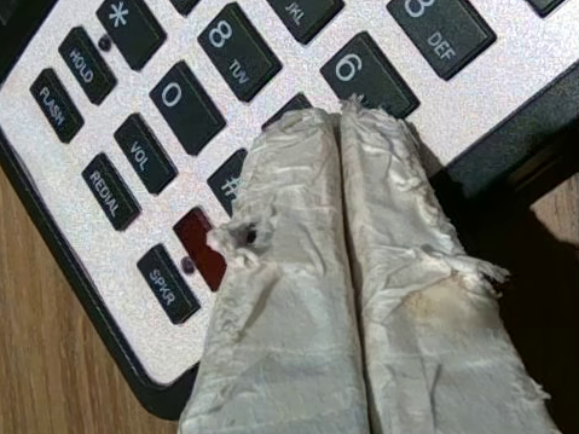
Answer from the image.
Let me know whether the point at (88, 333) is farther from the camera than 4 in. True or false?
true
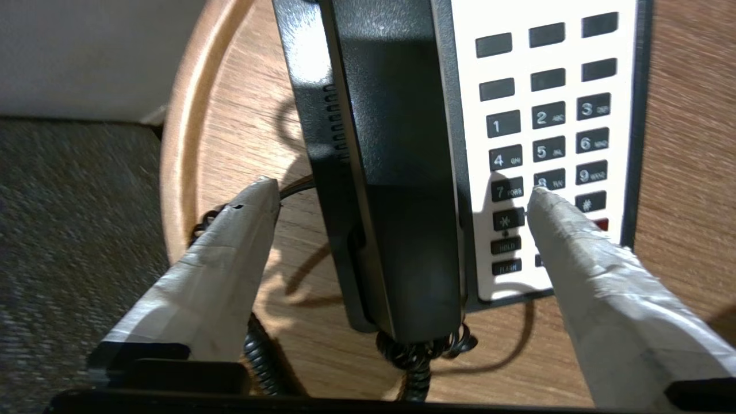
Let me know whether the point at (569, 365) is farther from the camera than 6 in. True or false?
true
